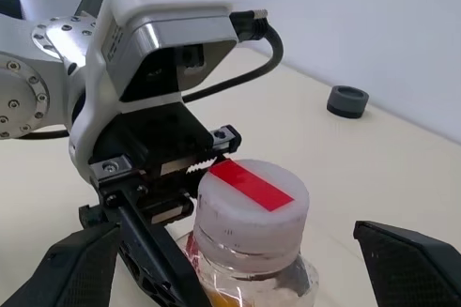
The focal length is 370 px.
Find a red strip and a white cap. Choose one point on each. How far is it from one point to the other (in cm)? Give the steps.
Red strip: at (245, 181), depth ≈ 12.9 cm
White cap: at (247, 237), depth ≈ 11.5 cm
Gap in the image plane ≈ 1.8 cm
Depth gap = 12.9 − 11.5 = 1.4 cm
Distance = √(gap in the image plane² + depth gap²) = √(1.8² + 1.4²) = 2.3 cm
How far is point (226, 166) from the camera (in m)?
0.138
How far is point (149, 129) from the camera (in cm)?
16.2
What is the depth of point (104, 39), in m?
0.135
